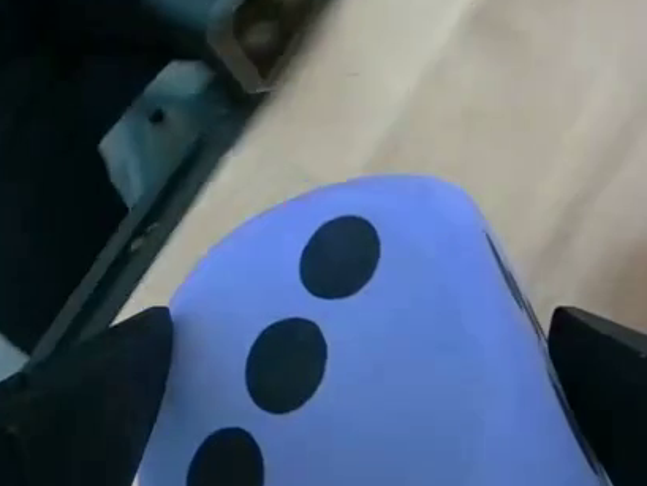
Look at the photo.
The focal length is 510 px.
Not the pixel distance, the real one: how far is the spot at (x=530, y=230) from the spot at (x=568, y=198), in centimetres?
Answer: Approx. 1.4cm.
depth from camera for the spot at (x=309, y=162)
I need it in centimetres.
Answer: Approx. 15.8cm.
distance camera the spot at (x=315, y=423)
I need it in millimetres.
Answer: Approx. 90mm.
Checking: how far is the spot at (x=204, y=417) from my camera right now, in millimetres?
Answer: Approx. 100mm.
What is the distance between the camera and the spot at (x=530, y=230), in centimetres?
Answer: Approx. 15.3cm.
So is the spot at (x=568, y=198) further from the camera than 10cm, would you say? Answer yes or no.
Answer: Yes.
